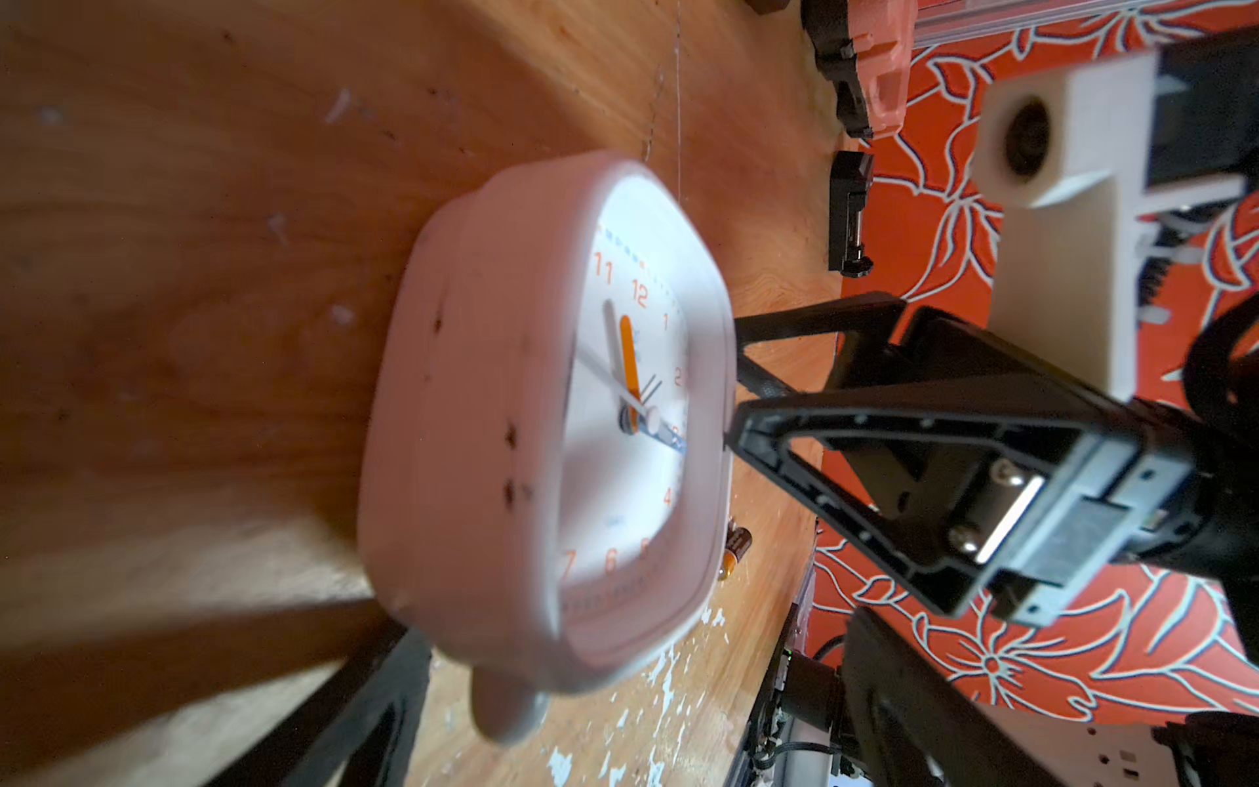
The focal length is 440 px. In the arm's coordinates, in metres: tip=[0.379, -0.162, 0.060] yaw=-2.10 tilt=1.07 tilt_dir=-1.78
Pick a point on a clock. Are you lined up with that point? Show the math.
Clock: at (526, 449)
Where the gripper would land if lowered straight down: (637, 630)
Error right in the image ~ -0.031 m
Error up in the image ~ 0.048 m
Image right, in the arm's axes = (cos(yaw), sin(yaw)) = (cos(-2.10), sin(-2.10)) = (-0.505, -0.863)
Image up, in the arm's axes = (-sin(yaw), cos(yaw)) = (0.863, -0.505)
Move = error right * image right + error up * image up = -0.031 * (-0.505, -0.863) + 0.048 * (0.863, -0.505) = (0.057, 0.003) m
Goal = tip + move = (0.379, -0.162) + (0.057, 0.003) = (0.436, -0.159) m
Length of the move = sqrt(0.057**2 + 0.003**2) = 0.057 m
Lined up (within 0.02 m)? 0.057 >= 0.02, so no
